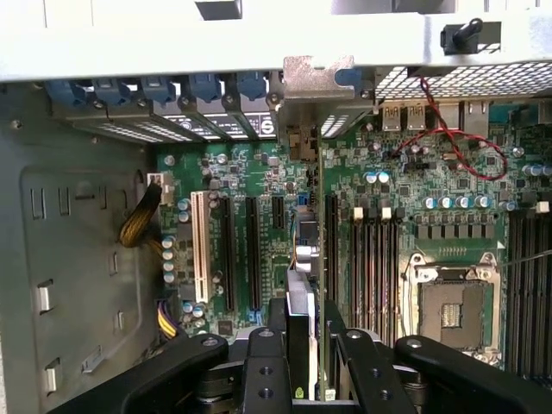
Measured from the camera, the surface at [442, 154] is 25.9cm away.
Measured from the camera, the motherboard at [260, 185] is 26.7cm away.
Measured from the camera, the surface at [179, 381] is 9.0cm away.
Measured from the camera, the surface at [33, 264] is 14.6cm away.
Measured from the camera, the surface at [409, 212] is 26.4cm away.
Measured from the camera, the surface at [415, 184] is 26.2cm away.
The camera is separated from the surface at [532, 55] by 11.0cm.
